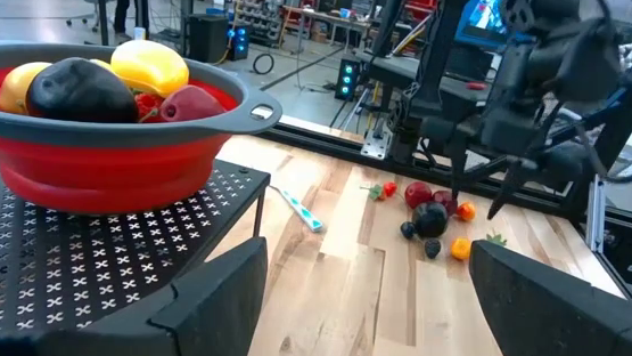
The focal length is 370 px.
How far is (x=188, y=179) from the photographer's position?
0.257 m

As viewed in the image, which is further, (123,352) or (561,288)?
(561,288)

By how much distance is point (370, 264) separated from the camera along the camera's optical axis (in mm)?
445

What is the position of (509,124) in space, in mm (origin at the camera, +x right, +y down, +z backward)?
(217, -59, -402)

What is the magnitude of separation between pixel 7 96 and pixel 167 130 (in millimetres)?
128

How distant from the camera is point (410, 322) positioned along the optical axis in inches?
14.97

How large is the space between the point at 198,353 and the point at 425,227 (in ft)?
1.542

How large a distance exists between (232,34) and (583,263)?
11.605ft

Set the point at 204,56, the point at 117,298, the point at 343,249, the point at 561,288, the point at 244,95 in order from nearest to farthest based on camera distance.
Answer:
the point at 561,288 → the point at 117,298 → the point at 244,95 → the point at 343,249 → the point at 204,56

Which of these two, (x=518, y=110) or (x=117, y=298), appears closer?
(x=117, y=298)

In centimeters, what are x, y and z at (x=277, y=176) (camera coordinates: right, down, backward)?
(-5.9, -0.2, -57.6)

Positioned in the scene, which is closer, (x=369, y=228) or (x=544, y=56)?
(x=544, y=56)

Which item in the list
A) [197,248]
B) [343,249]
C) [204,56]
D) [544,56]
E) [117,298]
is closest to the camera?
[117,298]

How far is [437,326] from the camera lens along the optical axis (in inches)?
14.96

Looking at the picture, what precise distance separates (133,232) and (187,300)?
0.194 m

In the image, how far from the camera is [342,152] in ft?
2.194

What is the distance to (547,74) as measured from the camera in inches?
14.29

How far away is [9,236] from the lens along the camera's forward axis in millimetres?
217

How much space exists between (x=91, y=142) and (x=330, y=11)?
3.749 meters

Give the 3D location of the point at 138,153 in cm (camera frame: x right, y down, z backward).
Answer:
(-9.7, -1.3, -20.8)

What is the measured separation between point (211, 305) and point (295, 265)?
1.184 ft

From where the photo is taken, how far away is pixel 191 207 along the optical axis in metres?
0.269

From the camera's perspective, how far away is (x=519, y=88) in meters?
0.390
